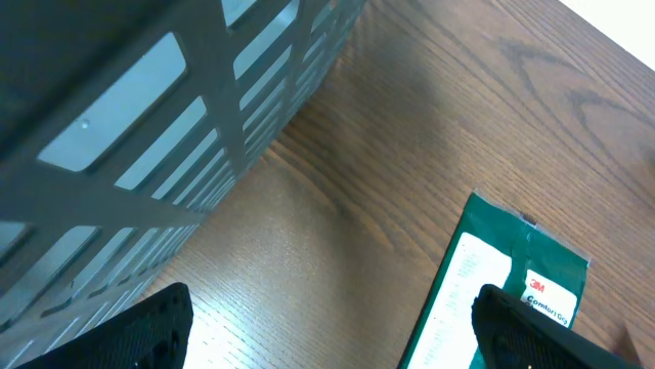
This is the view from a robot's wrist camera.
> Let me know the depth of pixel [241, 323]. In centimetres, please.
26.3 centimetres
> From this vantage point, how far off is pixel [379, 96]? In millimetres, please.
318 millimetres
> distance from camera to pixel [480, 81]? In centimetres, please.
34.0 centimetres
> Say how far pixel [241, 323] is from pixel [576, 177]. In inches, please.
13.9 inches
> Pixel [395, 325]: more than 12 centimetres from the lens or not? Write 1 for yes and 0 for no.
1
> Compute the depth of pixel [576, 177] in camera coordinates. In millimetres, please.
340 millimetres
